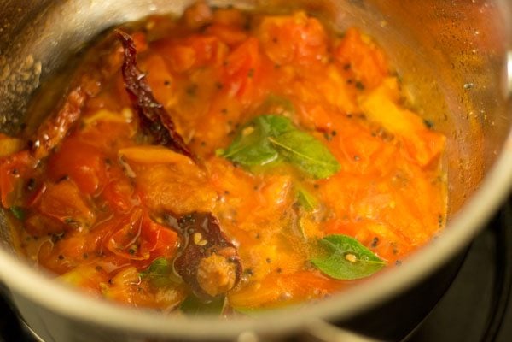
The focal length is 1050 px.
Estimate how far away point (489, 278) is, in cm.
33.9
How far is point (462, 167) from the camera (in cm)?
35.9
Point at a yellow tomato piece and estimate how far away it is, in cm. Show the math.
Position in the image: (402, 123)
Opposite edges: (371, 91), (436, 156)
Apparent size = √((436 − 371)² + (156 − 91)²) = 92 px
True size ≈ 3.3 cm
Distance = focal length × true size / apparent size = 1050 × 3.3 / 92 = 37.7 cm
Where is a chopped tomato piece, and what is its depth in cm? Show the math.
Position in the image: (293, 38)
Opposite edges: (258, 32), (326, 44)
Apparent size = √((326 − 258)² + (44 − 32)²) = 69 px
True size ≈ 2.6 cm
Distance = focal length × true size / apparent size = 1050 × 2.6 / 69 = 39.6 cm
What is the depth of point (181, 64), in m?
0.384
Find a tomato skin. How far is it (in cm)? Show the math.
Position in the image: (142, 239)
Opposite edges: (108, 238), (177, 242)
Apparent size = √((177 − 108)² + (242 − 238)²) = 69 px
True size ≈ 2.2 cm
Distance = focal length × true size / apparent size = 1050 × 2.2 / 69 = 33.5 cm
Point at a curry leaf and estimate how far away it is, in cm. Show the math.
Position in the image: (281, 147)
Opposite edges: (235, 137), (337, 161)
Apparent size = √((337 − 235)² + (161 − 137)²) = 105 px
True size ≈ 3.6 cm
Distance = focal length × true size / apparent size = 1050 × 3.6 / 105 = 36.0 cm
